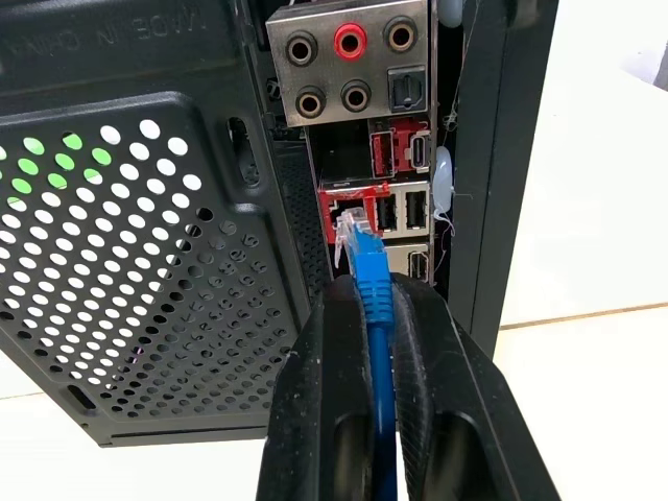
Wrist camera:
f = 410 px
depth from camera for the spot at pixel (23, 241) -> Maybe 0.125 meters.
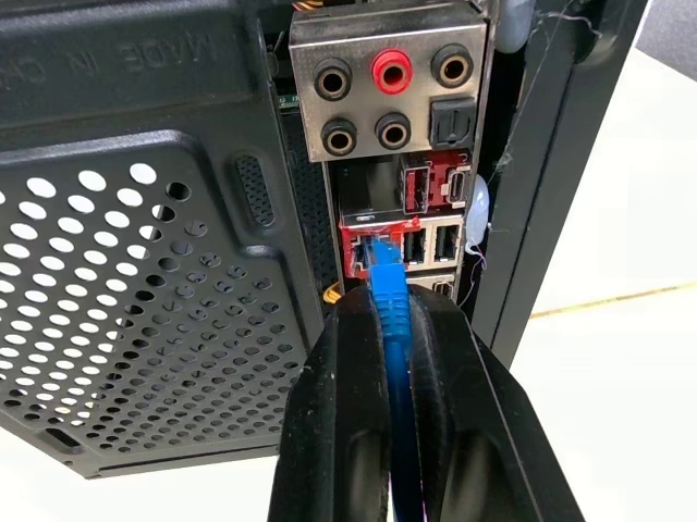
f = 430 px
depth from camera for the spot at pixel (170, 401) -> Maybe 0.157 meters.
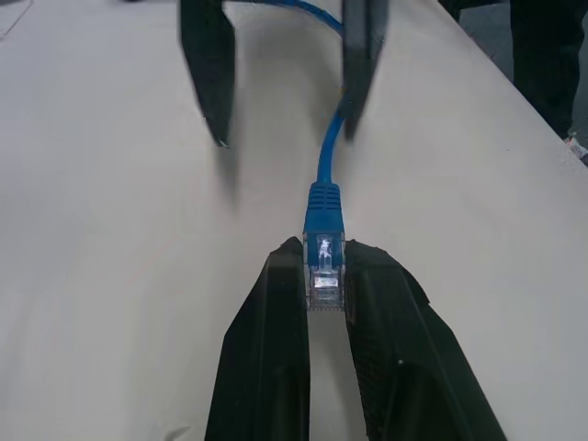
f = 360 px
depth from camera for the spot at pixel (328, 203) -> Maybe 0.101 meters.
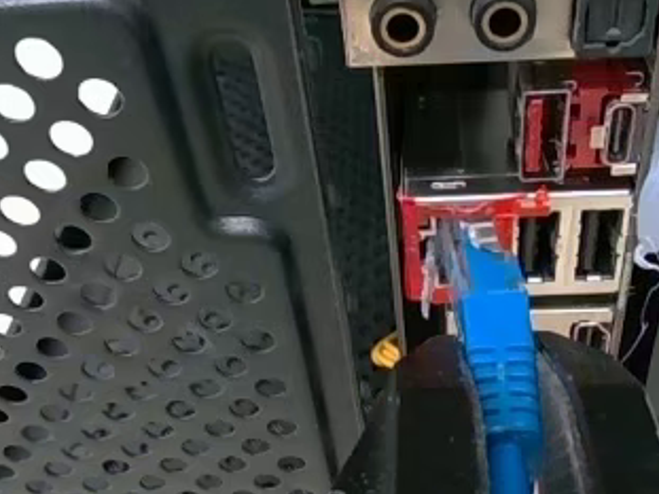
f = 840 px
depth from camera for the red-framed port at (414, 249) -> Maybe 0.119 meters.
